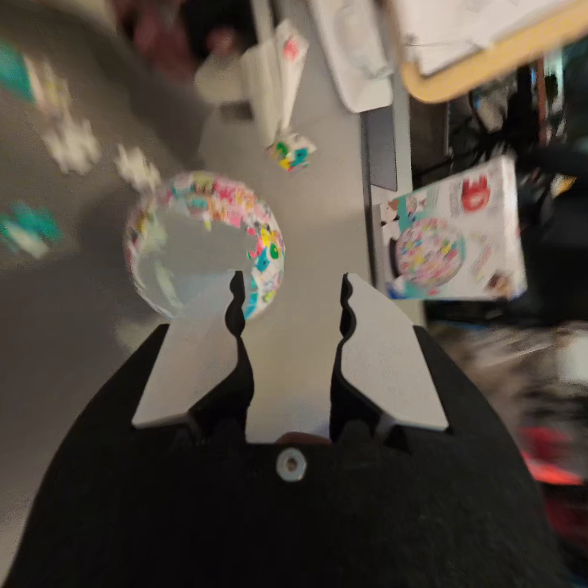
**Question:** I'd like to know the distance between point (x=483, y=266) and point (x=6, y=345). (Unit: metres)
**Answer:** 0.539

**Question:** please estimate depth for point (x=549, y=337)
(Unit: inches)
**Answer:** 66.6

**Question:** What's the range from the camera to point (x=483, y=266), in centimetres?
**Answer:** 36.4

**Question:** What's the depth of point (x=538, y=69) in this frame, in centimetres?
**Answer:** 155.3

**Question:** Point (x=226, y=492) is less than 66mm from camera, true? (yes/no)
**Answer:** Yes.

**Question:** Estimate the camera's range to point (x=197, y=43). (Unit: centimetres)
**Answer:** 17.0

